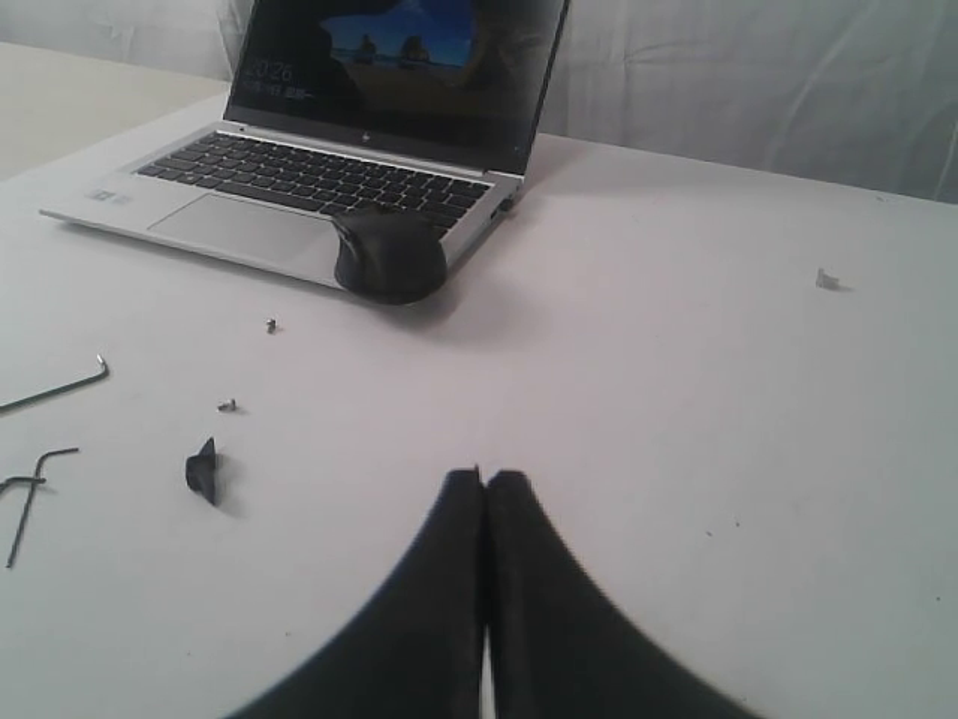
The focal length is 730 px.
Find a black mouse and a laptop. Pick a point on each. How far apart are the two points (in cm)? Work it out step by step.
Black mouse: pixel (391, 262), depth ≈ 43.8 cm
Laptop: pixel (386, 104), depth ≈ 63.7 cm
Difference in the image plane ≈ 15.6 cm
Depth difference = 63.7 − 43.8 = 19.9 cm
Total distance = √(difference in the image plane² + depth difference²) = √(15.6² + 19.9²) = 25.3 cm
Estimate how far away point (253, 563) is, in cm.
30.2
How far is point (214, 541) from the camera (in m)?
0.311
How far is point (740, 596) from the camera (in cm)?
29.9
